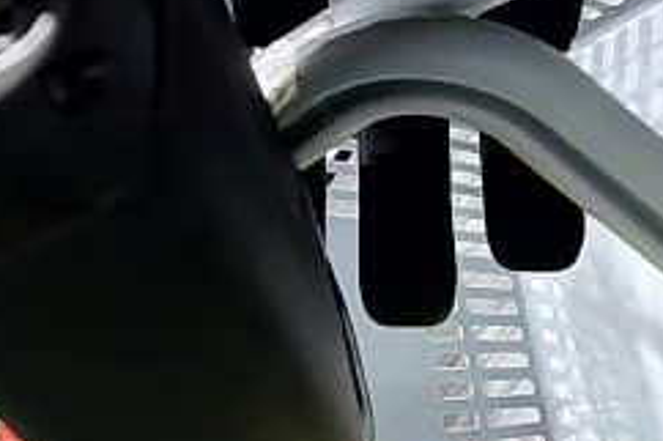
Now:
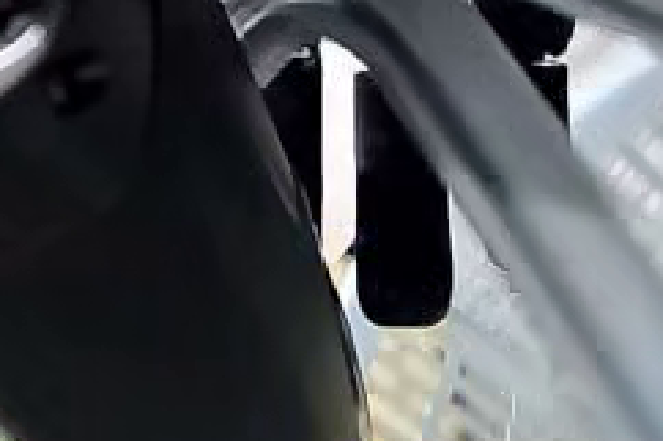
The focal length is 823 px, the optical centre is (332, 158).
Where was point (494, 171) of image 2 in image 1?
moved
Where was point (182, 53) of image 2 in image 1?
on the gripper
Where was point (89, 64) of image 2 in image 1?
on the gripper
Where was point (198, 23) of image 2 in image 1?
on the gripper
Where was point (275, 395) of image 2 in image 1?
on the gripper
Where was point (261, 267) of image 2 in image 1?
on the gripper
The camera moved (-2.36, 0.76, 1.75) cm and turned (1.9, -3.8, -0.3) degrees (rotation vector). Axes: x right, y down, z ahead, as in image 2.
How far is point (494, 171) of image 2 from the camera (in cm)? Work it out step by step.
In image 1: it moved, so can't triangulate
Depth by eye ≈ 7.6 cm
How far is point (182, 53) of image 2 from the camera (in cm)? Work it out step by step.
In image 1: it moves with the camera, so can't triangulate
Depth by eye ≈ 5.7 cm
